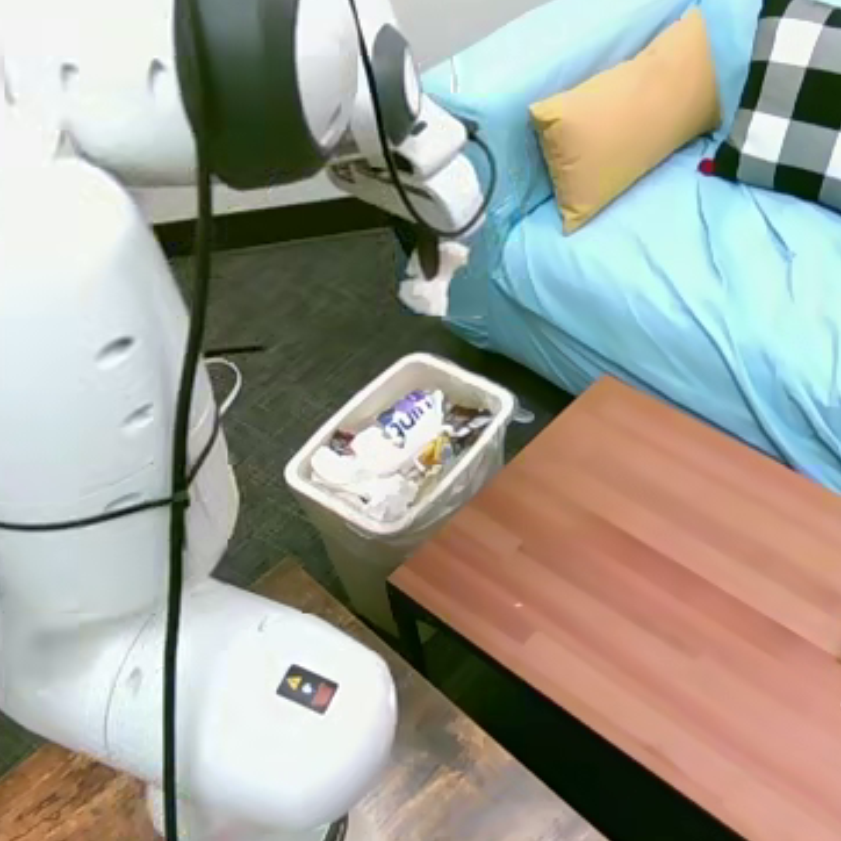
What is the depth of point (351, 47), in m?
0.365
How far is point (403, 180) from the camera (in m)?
0.889
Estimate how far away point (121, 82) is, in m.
0.334
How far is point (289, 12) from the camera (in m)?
0.331
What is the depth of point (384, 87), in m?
0.706
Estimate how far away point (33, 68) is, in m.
0.333
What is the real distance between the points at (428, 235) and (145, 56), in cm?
62.9
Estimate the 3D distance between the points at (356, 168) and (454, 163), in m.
0.139
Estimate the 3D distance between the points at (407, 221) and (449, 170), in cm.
12.6
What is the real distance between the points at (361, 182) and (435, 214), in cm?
10.9
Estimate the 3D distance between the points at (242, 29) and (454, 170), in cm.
52.6
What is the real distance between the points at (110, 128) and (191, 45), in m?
0.050
